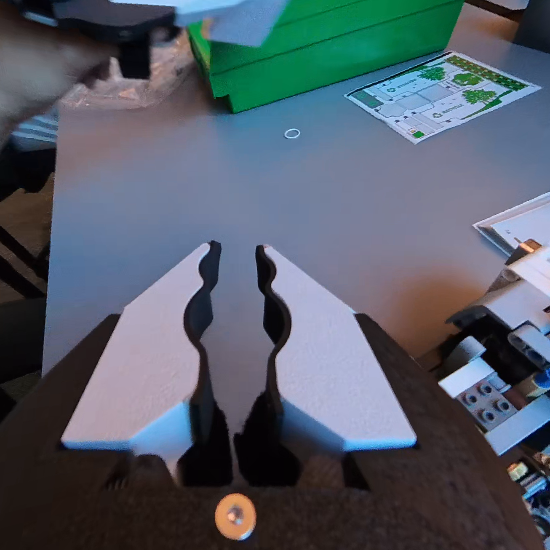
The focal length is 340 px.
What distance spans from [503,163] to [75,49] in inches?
13.31

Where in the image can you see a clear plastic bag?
[135,84]

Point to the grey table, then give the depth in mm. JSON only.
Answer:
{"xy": [340, 206], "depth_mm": 295}

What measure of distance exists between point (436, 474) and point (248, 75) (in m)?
0.40

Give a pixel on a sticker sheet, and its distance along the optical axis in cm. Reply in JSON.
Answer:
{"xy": [441, 92], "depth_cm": 37.9}

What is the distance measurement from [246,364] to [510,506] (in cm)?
17.1

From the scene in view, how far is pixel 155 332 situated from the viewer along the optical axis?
0.09 metres

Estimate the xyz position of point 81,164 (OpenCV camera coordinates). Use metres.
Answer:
(-0.225, -0.127, 0.374)

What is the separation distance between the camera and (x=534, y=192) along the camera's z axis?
0.28m

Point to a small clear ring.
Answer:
[292, 133]

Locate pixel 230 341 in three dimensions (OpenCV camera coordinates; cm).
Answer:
(-3.2, 4.6, 22.8)

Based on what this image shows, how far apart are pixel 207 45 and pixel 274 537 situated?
485mm

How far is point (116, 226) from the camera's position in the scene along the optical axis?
1.005 ft

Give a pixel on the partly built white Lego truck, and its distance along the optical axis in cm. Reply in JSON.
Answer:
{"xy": [546, 359], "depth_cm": 14.4}

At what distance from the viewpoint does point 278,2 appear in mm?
266

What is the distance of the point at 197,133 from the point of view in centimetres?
38.7

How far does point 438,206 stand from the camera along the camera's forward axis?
28.4 centimetres

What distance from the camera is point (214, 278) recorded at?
0.13 m

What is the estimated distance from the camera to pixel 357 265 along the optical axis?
257mm

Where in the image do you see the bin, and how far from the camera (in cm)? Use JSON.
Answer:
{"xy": [340, 9], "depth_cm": 35.0}
